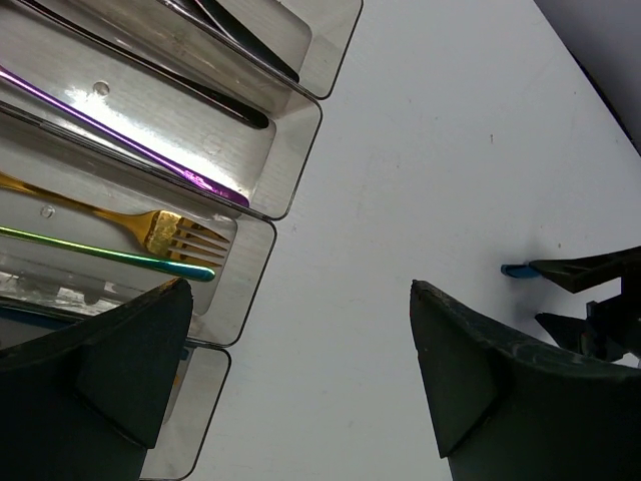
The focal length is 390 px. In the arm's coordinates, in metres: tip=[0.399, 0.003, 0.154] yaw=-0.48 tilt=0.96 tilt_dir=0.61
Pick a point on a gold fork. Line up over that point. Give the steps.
Gold fork: at (170, 235)
Going straight down, the gripper lands at: (192, 256)
Error right in the picture: about -0.016 m
Error up in the picture: about 0.014 m
Picture right, in the arm's axes = (cos(yaw), sin(yaw)) = (cos(-0.48), sin(-0.48)) = (0.887, -0.462)
Picture up, in the arm's axes = (-sin(yaw), cos(yaw)) = (0.462, 0.887)
Move = error right * picture right + error up * picture up = -0.016 * (0.887, -0.462) + 0.014 * (0.462, 0.887) = (-0.008, 0.020) m
Goal = tip + move = (0.399, 0.003) + (-0.008, 0.020) = (0.391, 0.023) m
Distance to move = sqrt((-0.008)^2 + 0.020^2) = 0.022 m
Lined up before the move (within 0.02 m)? 0.022 >= 0.02, so no
